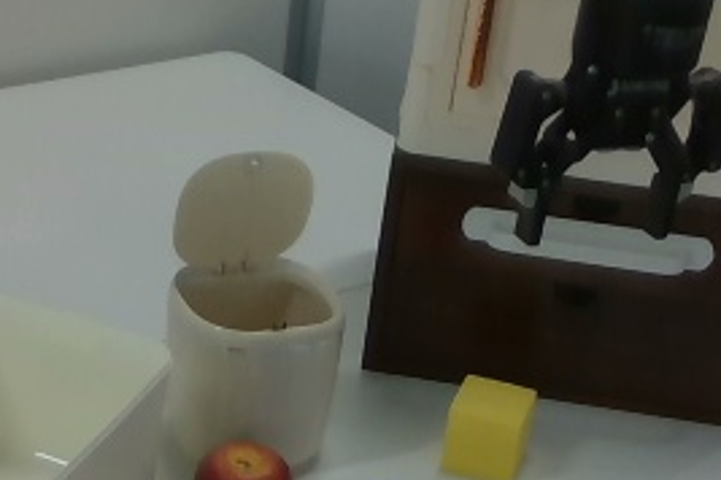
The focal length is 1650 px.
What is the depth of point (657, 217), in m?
1.038
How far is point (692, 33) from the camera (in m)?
0.934
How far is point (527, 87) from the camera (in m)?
0.958
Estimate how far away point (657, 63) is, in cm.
93.6
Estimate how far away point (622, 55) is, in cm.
93.6
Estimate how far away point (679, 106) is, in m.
0.987
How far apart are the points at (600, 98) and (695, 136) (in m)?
0.094
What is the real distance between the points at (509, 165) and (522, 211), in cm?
3.6
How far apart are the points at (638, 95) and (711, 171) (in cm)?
8.1
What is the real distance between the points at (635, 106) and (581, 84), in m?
0.041
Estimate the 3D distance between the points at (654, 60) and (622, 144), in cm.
6.6
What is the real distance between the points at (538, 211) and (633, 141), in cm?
7.0
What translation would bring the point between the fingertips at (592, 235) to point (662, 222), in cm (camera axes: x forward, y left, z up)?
0.1, -4.4, 0.9
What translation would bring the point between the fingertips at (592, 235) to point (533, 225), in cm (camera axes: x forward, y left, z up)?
-2.8, 4.2, 0.3
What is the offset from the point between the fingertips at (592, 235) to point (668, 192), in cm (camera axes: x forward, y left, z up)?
-0.7, -4.6, 2.6
